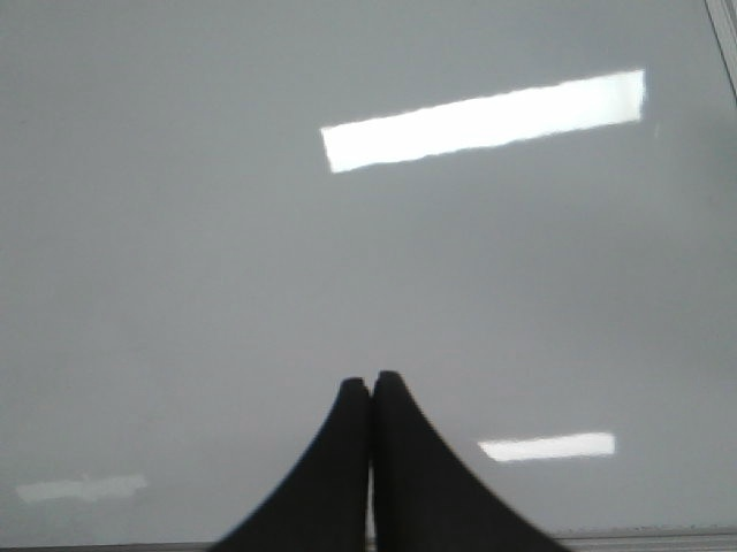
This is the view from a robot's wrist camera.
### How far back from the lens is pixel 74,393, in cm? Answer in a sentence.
From where the picture was taken, pixel 74,393 is about 28.3 centimetres away.

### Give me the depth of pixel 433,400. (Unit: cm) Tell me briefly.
The photo places pixel 433,400 at a depth of 25.6 centimetres.

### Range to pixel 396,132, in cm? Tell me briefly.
From the lens, pixel 396,132 is about 29.5 centimetres away.

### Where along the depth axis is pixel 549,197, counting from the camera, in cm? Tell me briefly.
Pixel 549,197 sits 27.3 centimetres from the camera.

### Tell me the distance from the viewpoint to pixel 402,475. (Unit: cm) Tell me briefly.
Pixel 402,475 is at a depth of 7.8 centimetres.

